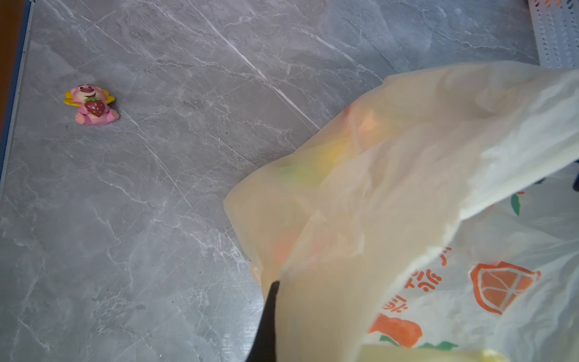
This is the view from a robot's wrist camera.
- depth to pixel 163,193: 30.6 cm
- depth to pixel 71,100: 29.2 cm
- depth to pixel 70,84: 33.1 cm
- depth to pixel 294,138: 32.6 cm
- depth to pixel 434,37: 36.5 cm
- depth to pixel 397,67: 35.2 cm
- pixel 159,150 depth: 31.7 cm
